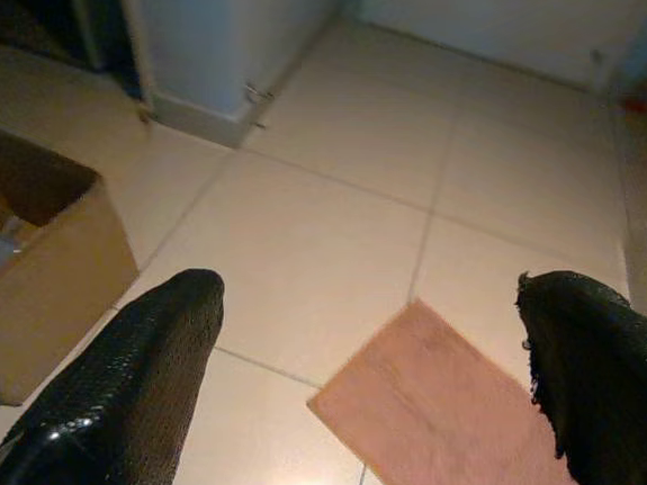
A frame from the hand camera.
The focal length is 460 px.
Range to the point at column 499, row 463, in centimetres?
79.5 cm

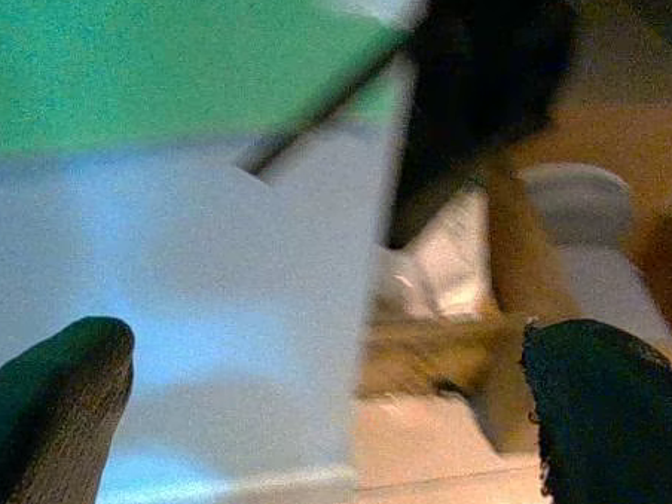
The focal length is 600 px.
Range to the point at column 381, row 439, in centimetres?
80.0 cm

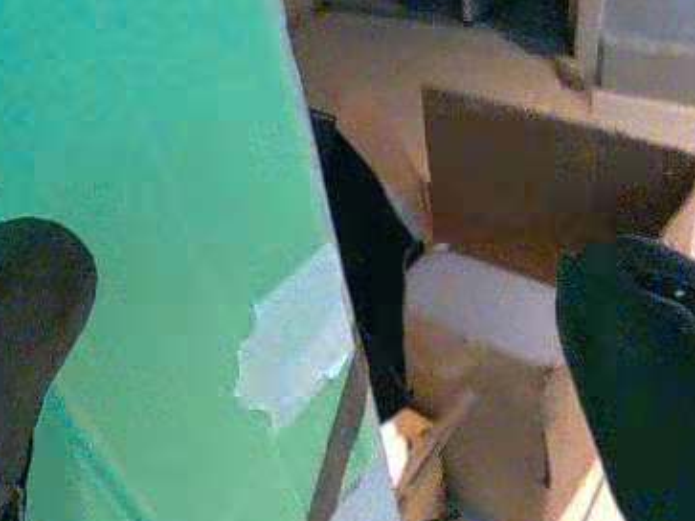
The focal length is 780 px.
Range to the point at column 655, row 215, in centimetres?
83.1 cm

